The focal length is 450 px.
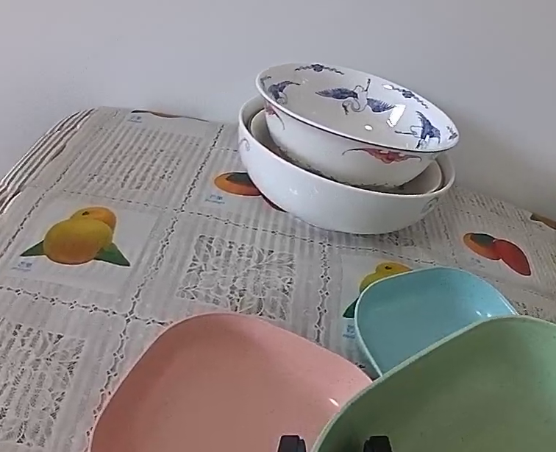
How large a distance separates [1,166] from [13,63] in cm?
15.0

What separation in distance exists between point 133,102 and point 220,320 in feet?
1.146

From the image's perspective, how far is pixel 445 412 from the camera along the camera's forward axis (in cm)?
12.7

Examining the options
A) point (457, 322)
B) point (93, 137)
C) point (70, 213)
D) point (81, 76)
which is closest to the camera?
point (457, 322)

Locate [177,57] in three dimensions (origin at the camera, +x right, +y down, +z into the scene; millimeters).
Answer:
(-114, -193, 478)

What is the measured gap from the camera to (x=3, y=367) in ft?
0.757

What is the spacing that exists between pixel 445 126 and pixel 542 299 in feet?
0.622

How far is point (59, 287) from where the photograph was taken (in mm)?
288

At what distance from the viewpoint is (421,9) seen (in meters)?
0.433

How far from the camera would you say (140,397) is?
21.6 centimetres

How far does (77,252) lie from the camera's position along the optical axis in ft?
1.039

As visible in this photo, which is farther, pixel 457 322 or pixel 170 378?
pixel 457 322

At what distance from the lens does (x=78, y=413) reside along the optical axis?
0.721 feet

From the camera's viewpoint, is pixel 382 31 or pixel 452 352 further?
pixel 382 31

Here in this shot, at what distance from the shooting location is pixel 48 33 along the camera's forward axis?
458mm

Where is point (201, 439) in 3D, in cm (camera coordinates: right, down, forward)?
(-4.2, 10.8, 21.5)

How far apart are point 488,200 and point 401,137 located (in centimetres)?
16.5
